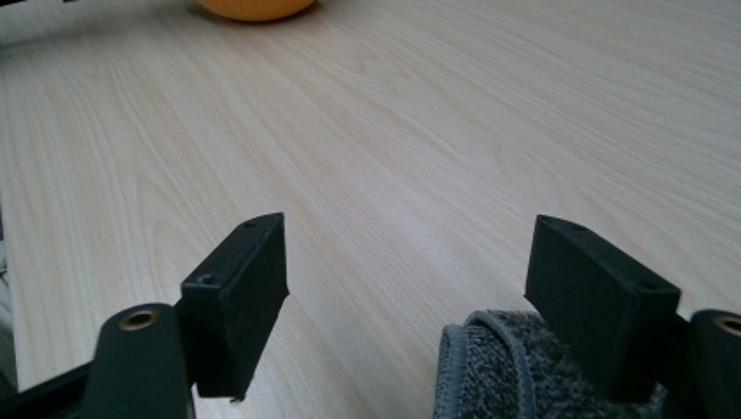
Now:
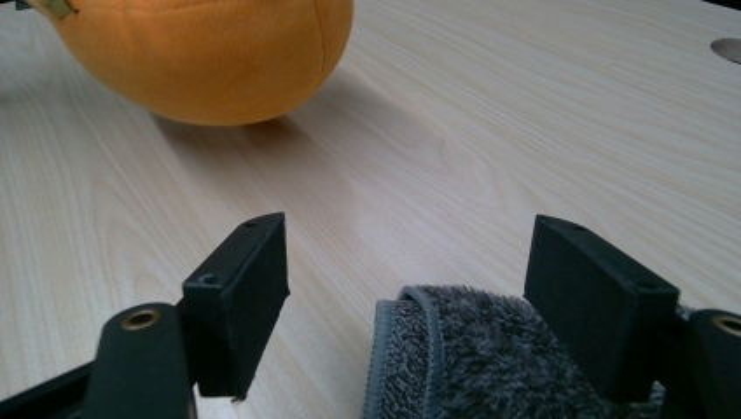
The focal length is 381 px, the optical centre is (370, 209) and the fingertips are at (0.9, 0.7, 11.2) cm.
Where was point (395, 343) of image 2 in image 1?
[471, 376]
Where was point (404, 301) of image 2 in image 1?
[476, 327]
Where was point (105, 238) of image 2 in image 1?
[142, 216]
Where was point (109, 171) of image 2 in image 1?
[142, 151]
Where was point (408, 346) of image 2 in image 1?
[484, 380]
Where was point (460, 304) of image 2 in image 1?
[541, 335]
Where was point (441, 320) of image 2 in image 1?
[528, 356]
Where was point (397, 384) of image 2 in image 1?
out of view
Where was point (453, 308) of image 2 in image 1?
[537, 340]
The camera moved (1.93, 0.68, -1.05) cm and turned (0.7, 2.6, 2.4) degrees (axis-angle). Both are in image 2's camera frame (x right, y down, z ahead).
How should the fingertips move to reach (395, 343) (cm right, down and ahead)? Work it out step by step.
In image 1: (471, 376)
Lens distortion: small
Without the rotation = (471, 376) rotated by (-0.7, -2.6, -2.4) degrees = (460, 376)
Disparity in x = 460 - 395 = 65 px
Pixels from centre = 460 - 370 = 90 px
Depth = (focal length · move right - pixels from centre · move ahead) / disparity = (381 · 1.93 - 90 · (-1.05)) / 65 = (735.33 - (-94.5)) / 65 = 829.83 / 65 = 12.8 cm
Right of the camera = (x - centre x) · depth / focal length = (395 - 370) · 12.8 / 381 = 0.8 cm
Down from the camera = (y - centre y) · depth / focal length = (343 - 209) · 12.8 / 381 = 4.5 cm
From the fingertips = (right, down, depth) - fingertips = (0.8, 4.5, 12.8) - (0.9, 0.7, 11.2) = (-0.1, 3.8, 1.6) cm
Between the fingers? no
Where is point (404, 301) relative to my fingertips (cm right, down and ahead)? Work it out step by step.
In image 1: (476, 327)
Lens distortion: small
Without the rotation = (476, 327) rotated by (-0.7, -2.6, -2.4) degrees = (463, 327)
Disparity in x = 463 - 404 = 59 px
Pixels from centre = 463 - 370 = 93 px
Depth = (focal length · move right - pixels from centre · move ahead) / disparity = (381 · 1.93 - 93 · (-1.05)) / 59 = (735.33 - (-97.65)) / 59 = 832.98 / 59 = 14.1 cm
Right of the camera = (x - centre x) · depth / focal length = (404 - 370) · 14.1 / 381 = 1.3 cm
Down from the camera = (y - centre y) · depth / focal length = (301 - 209) · 14.1 / 381 = 3.4 cm
From the fingertips = (right, down, depth) - fingertips = (1.3, 3.4, 14.1) - (0.9, 0.7, 11.2) = (0.4, 2.7, 2.9) cm
Between the fingers? no
